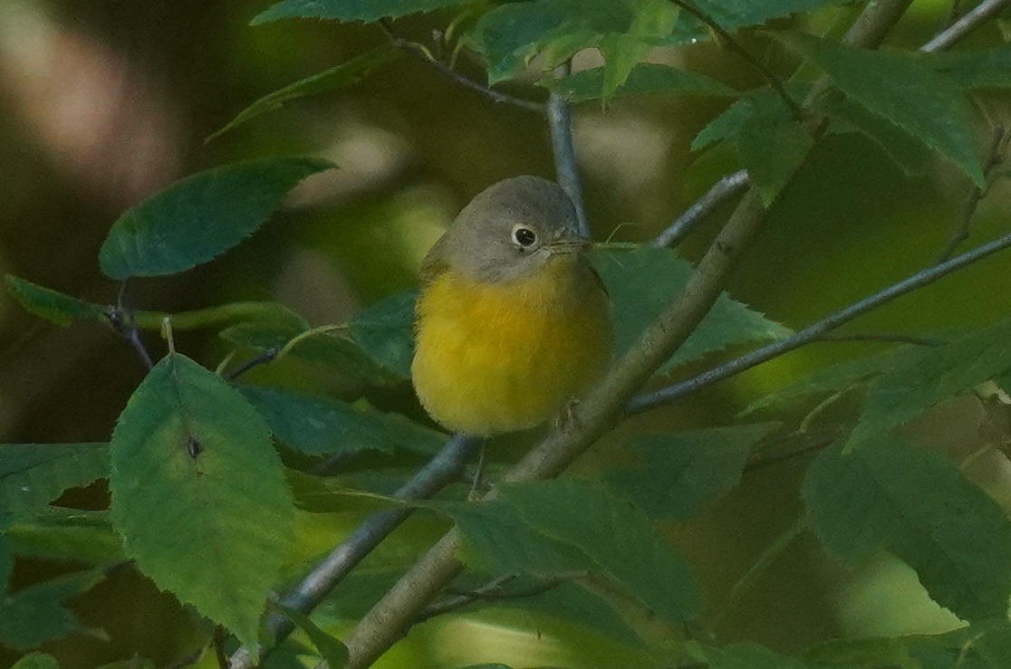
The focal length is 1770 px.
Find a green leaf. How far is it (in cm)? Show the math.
Position in the image: (200, 493)
Edge pixels: (162, 359), (246, 645)
Apparent size = √((246 − 162)² + (645 − 359)²) = 298 px
Real size ≈ 7.5 cm
Distance = focal length × real size ÷ apparent size = 1770 × 7.5 ÷ 298 = 44.5 cm
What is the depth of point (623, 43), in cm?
43.5
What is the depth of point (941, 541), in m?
0.527
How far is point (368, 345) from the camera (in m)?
0.618
